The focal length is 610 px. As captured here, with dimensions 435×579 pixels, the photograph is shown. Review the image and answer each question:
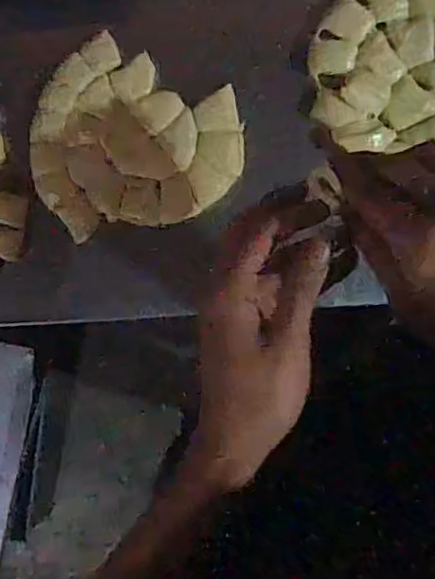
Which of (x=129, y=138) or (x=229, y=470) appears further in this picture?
(x=129, y=138)

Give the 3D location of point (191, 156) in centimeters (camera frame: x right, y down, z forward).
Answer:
(-2.3, -11.7, 52.5)

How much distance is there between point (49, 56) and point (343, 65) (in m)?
0.258

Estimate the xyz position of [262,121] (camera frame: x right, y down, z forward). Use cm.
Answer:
(3.8, -14.7, 52.3)

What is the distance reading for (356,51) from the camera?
502mm

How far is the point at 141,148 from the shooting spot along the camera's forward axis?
1.726 ft

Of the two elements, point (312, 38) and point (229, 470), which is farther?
point (312, 38)

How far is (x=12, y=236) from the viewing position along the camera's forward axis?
546 millimetres

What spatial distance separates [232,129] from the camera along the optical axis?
1.713ft

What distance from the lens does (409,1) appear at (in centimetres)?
49.9

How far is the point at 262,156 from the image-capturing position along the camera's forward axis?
1.723 feet

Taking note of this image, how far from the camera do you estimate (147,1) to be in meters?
0.522

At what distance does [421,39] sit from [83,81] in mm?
288

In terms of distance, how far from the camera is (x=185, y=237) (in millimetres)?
535

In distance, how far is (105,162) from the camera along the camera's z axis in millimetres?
527

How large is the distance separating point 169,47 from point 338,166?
0.249 m

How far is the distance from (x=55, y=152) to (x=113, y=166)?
0.054 metres

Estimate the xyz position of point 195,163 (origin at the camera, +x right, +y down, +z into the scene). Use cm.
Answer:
(-2.0, -11.1, 52.5)

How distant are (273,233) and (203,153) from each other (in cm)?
19.7

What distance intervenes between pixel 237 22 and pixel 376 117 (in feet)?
0.477

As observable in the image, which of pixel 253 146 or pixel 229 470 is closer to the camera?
pixel 229 470
